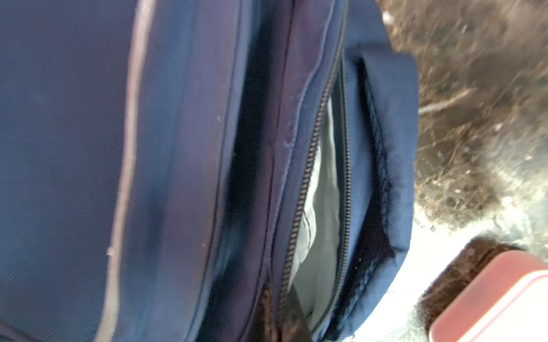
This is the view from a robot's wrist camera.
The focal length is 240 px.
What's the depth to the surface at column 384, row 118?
10.8 cm

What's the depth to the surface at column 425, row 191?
16.6 cm

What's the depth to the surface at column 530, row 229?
15.8 cm

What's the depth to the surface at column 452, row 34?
14.8 cm

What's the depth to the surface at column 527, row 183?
15.4 cm

